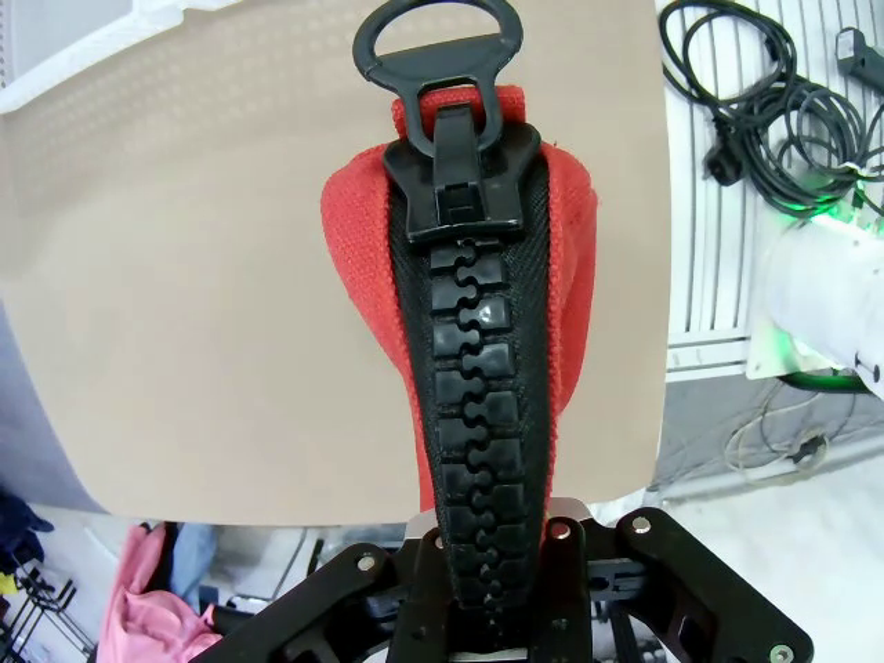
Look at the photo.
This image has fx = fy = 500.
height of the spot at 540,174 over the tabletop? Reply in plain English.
Its height is 22.8 centimetres.

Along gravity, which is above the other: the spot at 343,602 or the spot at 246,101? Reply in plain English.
The spot at 343,602 is higher.

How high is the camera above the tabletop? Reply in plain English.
The camera is at 32.8 centimetres.

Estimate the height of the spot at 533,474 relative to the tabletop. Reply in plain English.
Its height is 26.4 centimetres.

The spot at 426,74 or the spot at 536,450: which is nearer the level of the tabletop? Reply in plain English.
The spot at 426,74 is lower.

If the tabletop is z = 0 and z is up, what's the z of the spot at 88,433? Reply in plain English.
Its height is 0.0 centimetres.

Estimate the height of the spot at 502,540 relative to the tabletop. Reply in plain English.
Its height is 26.9 centimetres.

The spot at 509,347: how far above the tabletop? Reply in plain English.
Its height is 25.8 centimetres.

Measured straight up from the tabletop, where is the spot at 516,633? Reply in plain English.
Its height is 27.4 centimetres.

